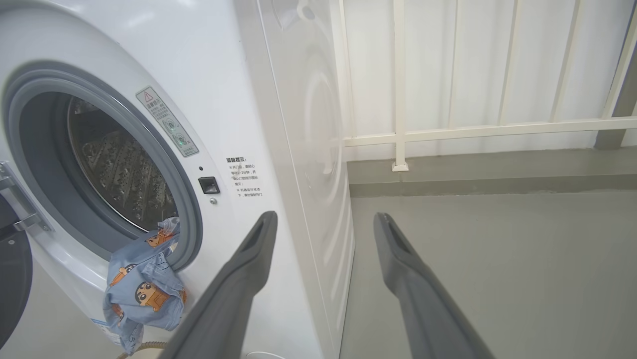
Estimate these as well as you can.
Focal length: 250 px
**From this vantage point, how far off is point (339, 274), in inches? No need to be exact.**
Roughly 21 in.

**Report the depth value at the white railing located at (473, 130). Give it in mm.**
974 mm.

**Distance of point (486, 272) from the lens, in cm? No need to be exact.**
Around 64 cm.

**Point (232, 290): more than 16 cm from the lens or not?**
No

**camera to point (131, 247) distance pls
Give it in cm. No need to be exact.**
Looks like 44 cm.

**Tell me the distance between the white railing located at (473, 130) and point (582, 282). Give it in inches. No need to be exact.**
Roughly 25 in.

